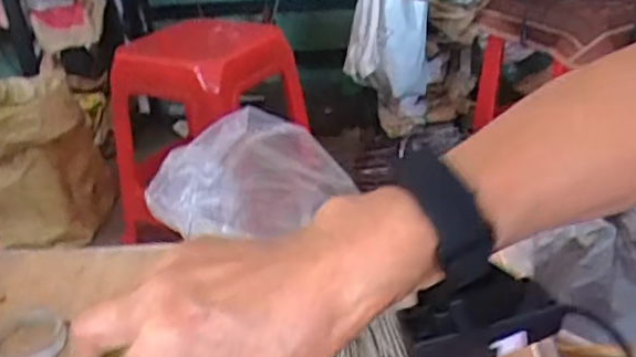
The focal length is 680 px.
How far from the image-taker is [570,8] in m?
1.459

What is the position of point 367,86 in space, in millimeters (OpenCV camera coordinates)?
(148, -273, 2025)

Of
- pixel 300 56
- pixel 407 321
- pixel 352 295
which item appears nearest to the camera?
pixel 352 295

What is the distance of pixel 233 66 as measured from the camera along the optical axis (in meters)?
1.440

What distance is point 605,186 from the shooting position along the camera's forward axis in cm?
29.7

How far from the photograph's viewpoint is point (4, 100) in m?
1.728

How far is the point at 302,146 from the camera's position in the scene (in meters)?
0.447

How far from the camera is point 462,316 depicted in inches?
11.35

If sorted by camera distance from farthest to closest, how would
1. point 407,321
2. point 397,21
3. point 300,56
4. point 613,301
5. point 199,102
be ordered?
point 300,56
point 397,21
point 199,102
point 613,301
point 407,321

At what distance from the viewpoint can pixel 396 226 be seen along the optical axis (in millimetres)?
283

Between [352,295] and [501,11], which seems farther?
[501,11]

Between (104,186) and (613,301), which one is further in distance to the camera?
(104,186)

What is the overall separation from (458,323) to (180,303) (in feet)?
0.385

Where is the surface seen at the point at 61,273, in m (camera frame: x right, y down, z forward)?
(-0.178, 0.066, 0.468)

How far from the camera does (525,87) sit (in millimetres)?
2150

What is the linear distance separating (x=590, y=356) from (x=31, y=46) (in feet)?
6.625

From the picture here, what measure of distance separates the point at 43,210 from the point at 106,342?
1.456 meters

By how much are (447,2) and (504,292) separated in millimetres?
1774

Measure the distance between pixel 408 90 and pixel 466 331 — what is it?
174.5 centimetres

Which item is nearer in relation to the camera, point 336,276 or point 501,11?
point 336,276

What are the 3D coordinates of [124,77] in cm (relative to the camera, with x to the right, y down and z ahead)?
(-42.0, -21.8, 147.8)

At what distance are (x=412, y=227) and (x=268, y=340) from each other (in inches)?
2.96

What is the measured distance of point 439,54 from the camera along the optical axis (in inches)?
81.96
